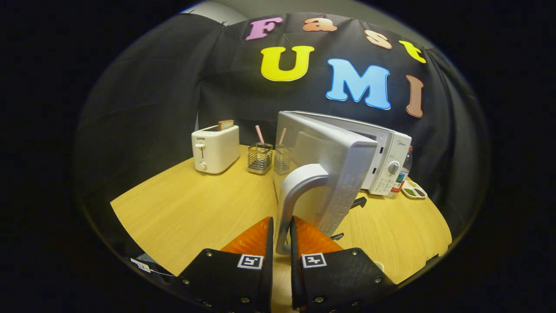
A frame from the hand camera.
the camera and the door handle @ column 290, row 204 more than 70 mm apart? Yes or no? Answer: Yes.
Distance of the spot at pixel column 213, row 187 from the lens? Answer: About 394 mm.
How far apart, point to point, are the spot at pixel column 355, row 228 and the door handle @ column 290, row 204? Answer: Estimated: 257 mm.
which one closer to camera, the spot at pixel column 392, row 129 or the spot at pixel column 355, row 228? Answer: It's the spot at pixel column 355, row 228.
Say how much deeper the spot at pixel column 388, row 180 sits than the spot at pixel column 381, row 226. Answer: That's about 92 mm.
what is distance of the spot at pixel column 361, row 108 to the camera Answer: Its depth is about 590 mm.
